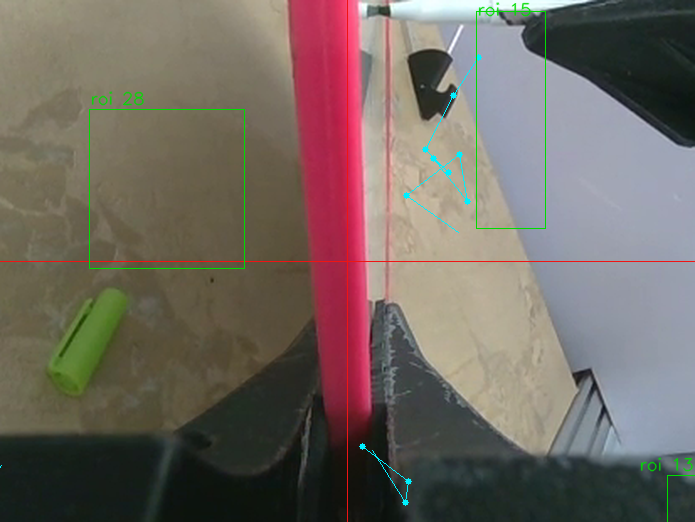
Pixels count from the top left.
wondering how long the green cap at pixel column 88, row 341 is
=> roughly 1.7 inches
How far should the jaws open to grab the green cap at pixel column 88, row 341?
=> roughly 0.6 inches
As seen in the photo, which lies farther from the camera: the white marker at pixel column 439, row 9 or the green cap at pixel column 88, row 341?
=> the green cap
